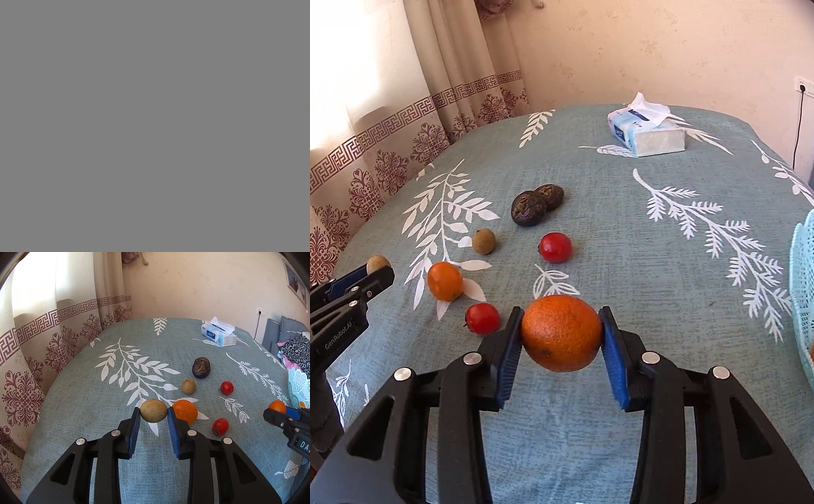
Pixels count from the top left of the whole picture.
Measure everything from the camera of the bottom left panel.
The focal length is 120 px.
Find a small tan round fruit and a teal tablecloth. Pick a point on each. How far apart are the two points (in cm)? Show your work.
Small tan round fruit: at (153, 410), depth ≈ 11.3 cm
Teal tablecloth: at (97, 407), depth ≈ 19.7 cm
Gap across the image ≈ 10.6 cm
Depth gap = 19.7 - 11.3 = 8.4 cm
Straight-line distance = sqrt(gap across the image^2 + depth gap^2) = sqrt(10.6^2 + 8.4^2) = 13.5 cm
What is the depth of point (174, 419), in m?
0.094
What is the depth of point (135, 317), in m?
1.075
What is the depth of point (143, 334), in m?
0.435
